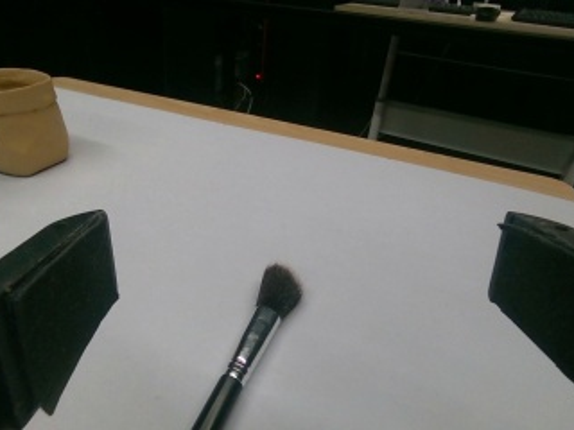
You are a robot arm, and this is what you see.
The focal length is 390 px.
- The spot at pixel (140, 176) is how far from the camera (m)? Answer in JSON.
- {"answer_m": 0.355}
- i need the depth for the spot at pixel (275, 47)
Give it in m. Answer in JSON.
- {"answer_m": 1.837}
- Camera distance of the spot at pixel (347, 27) (m)? Answer in JSON.
- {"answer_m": 1.069}
- Length of the straight line joining the spot at pixel (142, 237) and the spot at pixel (271, 369) (m)? Answer in JSON.
- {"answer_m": 0.142}
- Does the spot at pixel (142, 237) lie farther from the camera than the spot at pixel (40, 180)? Answer in JSON.
- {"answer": false}
- Estimate the camera's range to the spot at pixel (415, 292). Give it in m. Answer in JSON.
- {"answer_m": 0.252}
